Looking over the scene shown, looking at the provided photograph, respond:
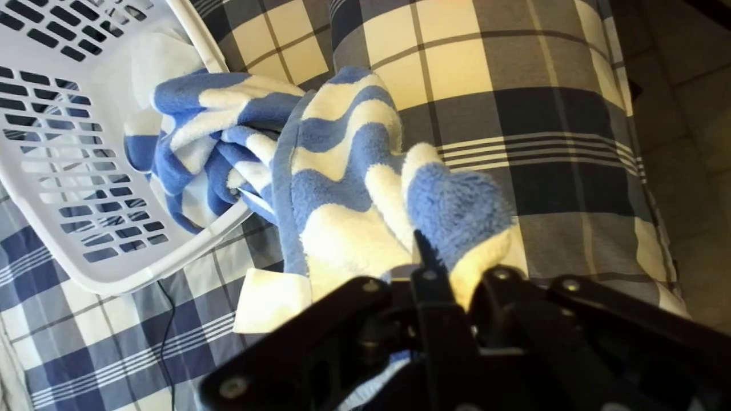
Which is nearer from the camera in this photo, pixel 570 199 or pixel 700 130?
pixel 570 199

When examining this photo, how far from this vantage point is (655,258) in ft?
1.646

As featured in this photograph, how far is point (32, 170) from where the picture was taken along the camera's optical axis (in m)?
0.778

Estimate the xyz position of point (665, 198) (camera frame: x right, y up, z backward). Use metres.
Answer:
(1.013, 0.032, -1.429)

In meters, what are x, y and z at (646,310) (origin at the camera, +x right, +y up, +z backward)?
(0.073, -0.027, -0.110)

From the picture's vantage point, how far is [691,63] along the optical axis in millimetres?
1374

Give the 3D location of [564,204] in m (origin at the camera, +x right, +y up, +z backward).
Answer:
(0.231, 0.004, -0.493)

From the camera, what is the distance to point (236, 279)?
35.18 inches

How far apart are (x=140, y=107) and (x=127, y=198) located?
0.203 metres

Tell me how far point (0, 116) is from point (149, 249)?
0.353 metres

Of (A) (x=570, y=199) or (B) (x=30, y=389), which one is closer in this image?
(A) (x=570, y=199)

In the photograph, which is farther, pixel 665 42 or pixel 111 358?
pixel 665 42

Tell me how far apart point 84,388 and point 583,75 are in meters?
1.218

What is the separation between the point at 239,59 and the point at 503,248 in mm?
842

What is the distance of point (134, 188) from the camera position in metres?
0.901

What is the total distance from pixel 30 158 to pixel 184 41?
350 mm

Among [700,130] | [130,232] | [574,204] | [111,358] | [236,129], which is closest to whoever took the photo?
[574,204]

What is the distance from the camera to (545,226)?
0.491 m

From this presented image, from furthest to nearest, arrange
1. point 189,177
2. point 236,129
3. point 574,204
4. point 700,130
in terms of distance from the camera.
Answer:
point 700,130, point 189,177, point 236,129, point 574,204

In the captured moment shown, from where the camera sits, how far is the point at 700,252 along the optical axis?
141.6cm

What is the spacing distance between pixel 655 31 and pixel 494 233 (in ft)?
5.449

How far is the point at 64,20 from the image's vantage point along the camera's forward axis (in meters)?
0.807

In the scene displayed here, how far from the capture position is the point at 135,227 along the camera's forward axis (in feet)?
2.829
